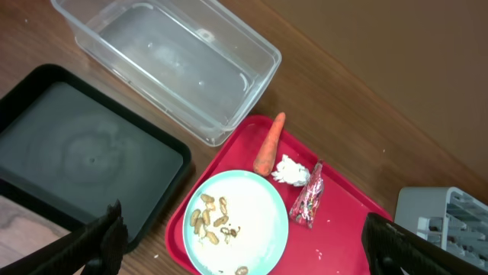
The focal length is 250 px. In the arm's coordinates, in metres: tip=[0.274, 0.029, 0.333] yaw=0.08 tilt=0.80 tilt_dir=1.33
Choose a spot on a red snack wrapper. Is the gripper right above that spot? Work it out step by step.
Red snack wrapper: at (306, 205)
Spot straight below the gripper: (179, 214)
Gap right in the image ≈ 0.237 m
Gap up in the image ≈ 0.018 m
Image right, in the arm's axes = (cos(yaw), sin(yaw)) = (cos(0.08), sin(0.08)) = (0.997, 0.080)
Image up, in the arm's axes = (-sin(yaw), cos(yaw)) = (-0.080, 0.997)
Move = gap right · image right + gap up · image up = 0.237 · (0.997, 0.080) + 0.018 · (-0.080, 0.997) = (0.235, 0.037) m
Target = tip + move = (0.274, 0.029) + (0.235, 0.037) = (0.509, 0.066) m
Length of the move = √(0.235² + 0.037²) = 0.238 m
Lined up (within 0.02 m)? 0.238 ≥ 0.02, so no
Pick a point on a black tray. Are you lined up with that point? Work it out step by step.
Black tray: at (87, 156)
Spot straight below the gripper: (179, 214)
Gap right in the image ≈ -0.151 m
Gap up in the image ≈ 0.086 m
Image right, in the arm's axes = (cos(yaw), sin(yaw)) = (cos(0.08), sin(0.08)) = (0.997, 0.080)
Image up, in the arm's axes = (-sin(yaw), cos(yaw)) = (-0.080, 0.997)
Move = gap right · image right + gap up · image up = -0.151 · (0.997, 0.080) + 0.086 · (-0.080, 0.997) = (-0.157, 0.074) m
Target = tip + move = (0.274, 0.029) + (-0.157, 0.074) = (0.117, 0.103) m
Length of the move = √((-0.157)² + 0.074²) = 0.174 m
Lined up (within 0.02 m)? 0.174 ≥ 0.02, so no
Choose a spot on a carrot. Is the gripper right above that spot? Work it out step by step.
Carrot: at (263, 165)
Spot straight below the gripper: (179, 214)
Gap right in the image ≈ 0.139 m
Gap up in the image ≈ 0.087 m
Image right, in the arm's axes = (cos(yaw), sin(yaw)) = (cos(0.08), sin(0.08)) = (0.997, 0.080)
Image up, in the arm's axes = (-sin(yaw), cos(yaw)) = (-0.080, 0.997)
Move = gap right · image right + gap up · image up = 0.139 · (0.997, 0.080) + 0.087 · (-0.080, 0.997) = (0.132, 0.098) m
Target = tip + move = (0.274, 0.029) + (0.132, 0.098) = (0.406, 0.127) m
Length of the move = √(0.132² + 0.098²) = 0.164 m
Lined up (within 0.02 m)? 0.164 ≥ 0.02, so no
